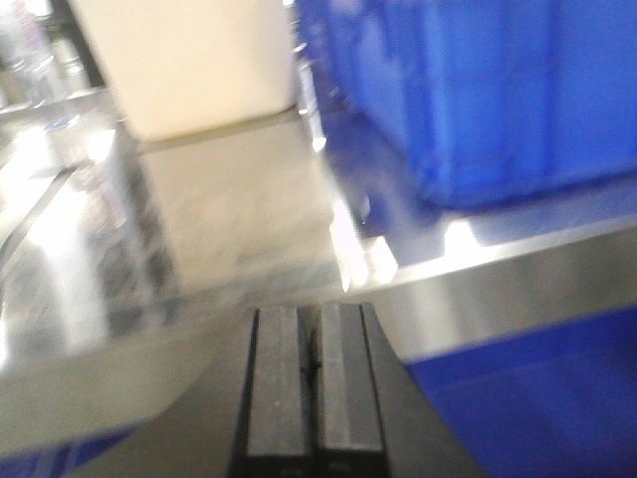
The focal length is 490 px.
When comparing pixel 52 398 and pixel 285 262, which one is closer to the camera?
pixel 52 398

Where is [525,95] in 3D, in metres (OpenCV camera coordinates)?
(0.128, -0.072, 0.290)

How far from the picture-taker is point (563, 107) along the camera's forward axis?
0.29 metres

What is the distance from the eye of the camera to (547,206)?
0.31m

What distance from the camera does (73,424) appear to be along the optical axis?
0.807 feet

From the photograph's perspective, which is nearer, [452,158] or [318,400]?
[318,400]

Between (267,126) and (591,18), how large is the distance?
1.242 feet

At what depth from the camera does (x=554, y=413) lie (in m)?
0.74

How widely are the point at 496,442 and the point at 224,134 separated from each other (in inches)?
22.83

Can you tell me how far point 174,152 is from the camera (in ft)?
1.85

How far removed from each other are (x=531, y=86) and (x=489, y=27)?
43 mm

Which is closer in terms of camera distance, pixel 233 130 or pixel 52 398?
pixel 52 398

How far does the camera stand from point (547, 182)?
1.051 ft

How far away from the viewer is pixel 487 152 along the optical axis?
1.031ft

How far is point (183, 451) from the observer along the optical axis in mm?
66

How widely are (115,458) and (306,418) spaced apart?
2.8cm

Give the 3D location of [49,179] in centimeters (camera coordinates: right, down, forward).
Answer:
(-28.0, -4.1, 53.7)

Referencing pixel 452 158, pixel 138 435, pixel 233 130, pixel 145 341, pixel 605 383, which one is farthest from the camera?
pixel 605 383

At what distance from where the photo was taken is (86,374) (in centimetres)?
24.0

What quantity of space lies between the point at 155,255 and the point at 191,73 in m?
0.28

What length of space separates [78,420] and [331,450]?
22.1cm

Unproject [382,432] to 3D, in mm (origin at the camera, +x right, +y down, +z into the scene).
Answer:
(11, 32, 73)

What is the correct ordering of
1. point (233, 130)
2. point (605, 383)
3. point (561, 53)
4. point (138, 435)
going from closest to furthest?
1. point (138, 435)
2. point (561, 53)
3. point (233, 130)
4. point (605, 383)
